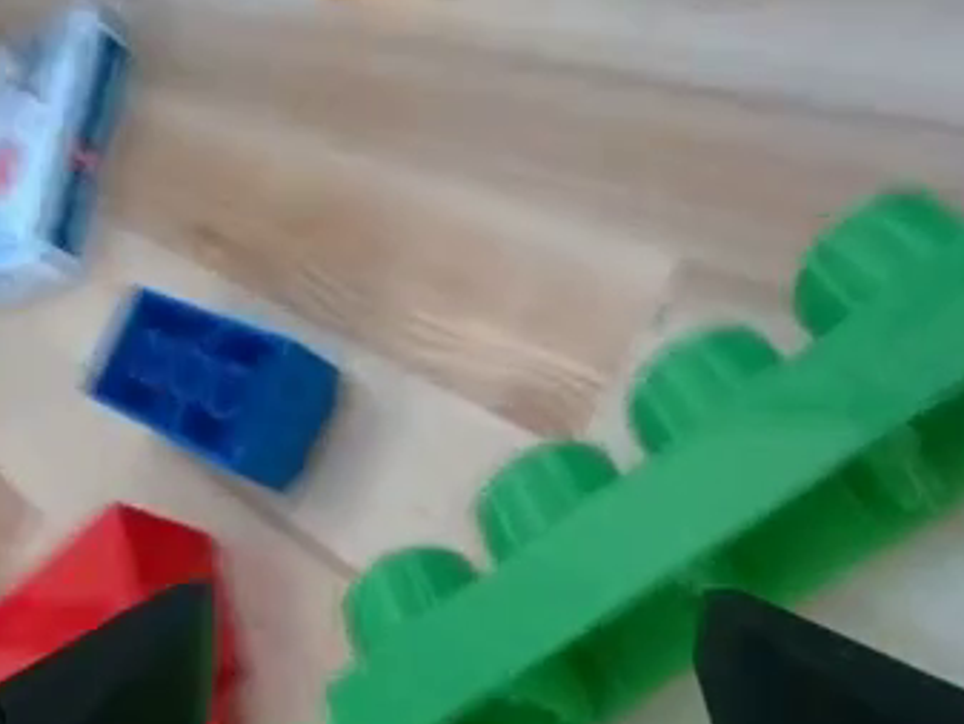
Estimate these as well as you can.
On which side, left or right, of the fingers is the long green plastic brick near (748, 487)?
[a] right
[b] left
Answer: [a] right
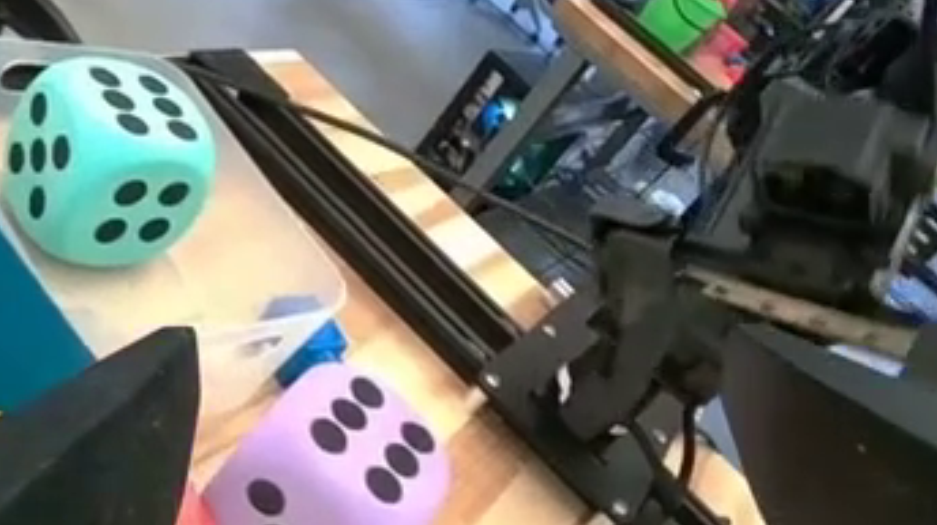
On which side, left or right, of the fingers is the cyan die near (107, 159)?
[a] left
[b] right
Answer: [a] left
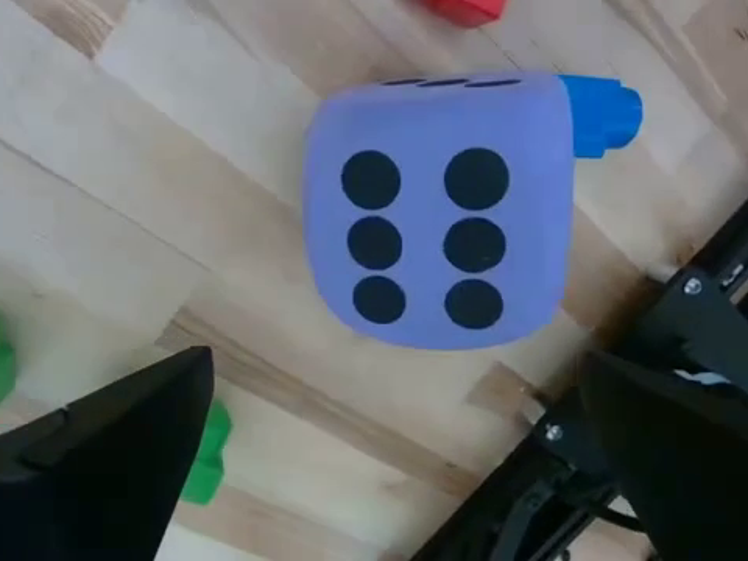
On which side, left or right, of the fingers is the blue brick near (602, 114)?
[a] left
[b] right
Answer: [b] right
